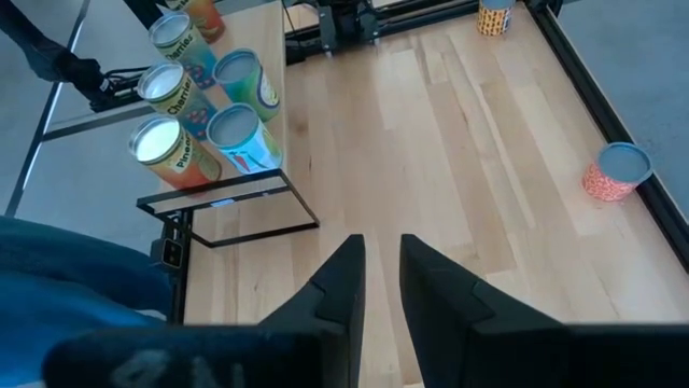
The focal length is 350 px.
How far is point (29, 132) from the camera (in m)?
2.307
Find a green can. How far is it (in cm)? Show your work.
Location: (240, 75)
Opposite edges: (231, 99), (265, 74)
Size in pixels = √((265 − 231)² + (99 − 74)²) = 42 px
True size ≈ 5.6 cm
Depth = focal length × true size / size in pixels = 350 × 5.6 / 42 = 46.7 cm
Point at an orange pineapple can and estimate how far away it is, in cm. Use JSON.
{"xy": [213, 27], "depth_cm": 61.6}
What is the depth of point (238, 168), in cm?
44.4
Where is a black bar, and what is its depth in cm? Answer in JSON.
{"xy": [669, 217], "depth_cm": 46.2}
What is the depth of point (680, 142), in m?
1.311
